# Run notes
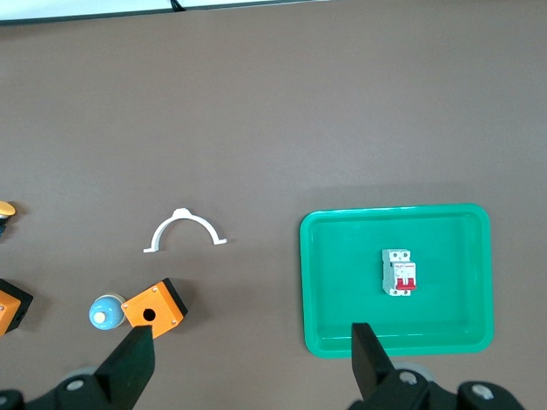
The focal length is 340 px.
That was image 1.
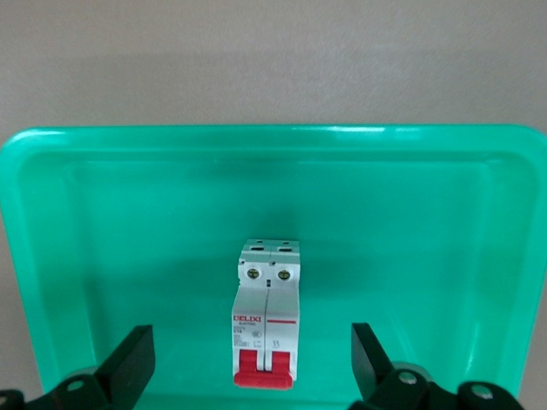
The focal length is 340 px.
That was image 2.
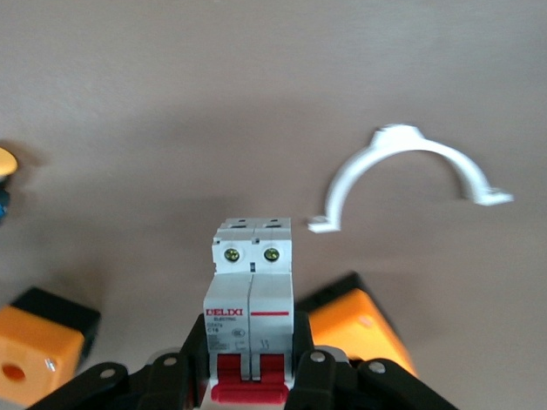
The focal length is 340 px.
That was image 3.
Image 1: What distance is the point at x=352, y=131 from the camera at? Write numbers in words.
twenty-four inches
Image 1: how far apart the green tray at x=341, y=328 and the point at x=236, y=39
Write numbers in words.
twenty-two inches
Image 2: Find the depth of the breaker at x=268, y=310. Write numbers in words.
seven inches
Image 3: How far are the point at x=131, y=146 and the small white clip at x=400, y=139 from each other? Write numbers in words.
eight inches
